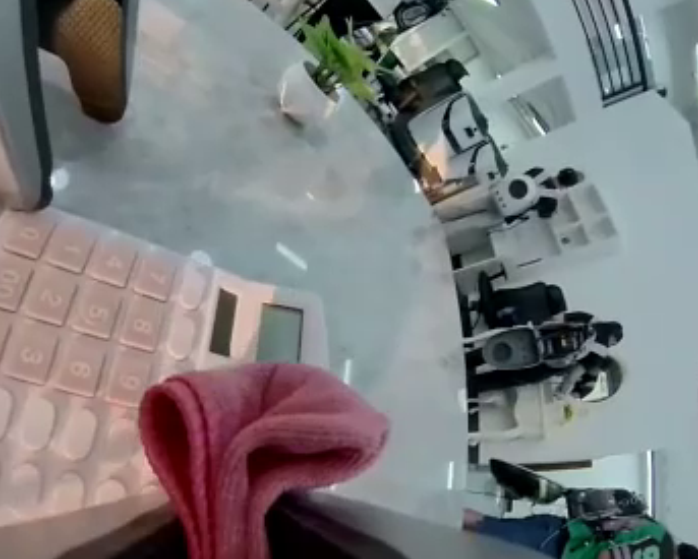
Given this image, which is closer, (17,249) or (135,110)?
(17,249)

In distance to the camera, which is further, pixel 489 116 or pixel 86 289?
pixel 489 116

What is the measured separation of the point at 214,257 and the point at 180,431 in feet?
0.366

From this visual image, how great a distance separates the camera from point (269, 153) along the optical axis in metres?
0.249

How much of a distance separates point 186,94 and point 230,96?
50 millimetres

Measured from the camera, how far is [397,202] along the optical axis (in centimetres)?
48.6

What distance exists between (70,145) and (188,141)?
78 mm

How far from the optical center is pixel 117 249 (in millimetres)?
99

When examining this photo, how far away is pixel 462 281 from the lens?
3.535m

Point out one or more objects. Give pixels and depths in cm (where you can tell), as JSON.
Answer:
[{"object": "pink cloth", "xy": [249, 427]}, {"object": "calculator", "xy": [68, 358], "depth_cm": 7.0}]

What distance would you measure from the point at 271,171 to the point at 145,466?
0.225 m

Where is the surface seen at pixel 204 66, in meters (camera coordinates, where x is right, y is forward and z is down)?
(-0.107, 0.224, -0.189)

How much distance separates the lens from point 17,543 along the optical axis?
1.41 inches

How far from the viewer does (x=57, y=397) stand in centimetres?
6.3

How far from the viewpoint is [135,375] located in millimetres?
86

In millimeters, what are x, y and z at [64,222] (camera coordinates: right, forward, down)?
(-106, 86, -28)

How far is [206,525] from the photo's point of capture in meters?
0.059

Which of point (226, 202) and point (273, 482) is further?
point (226, 202)
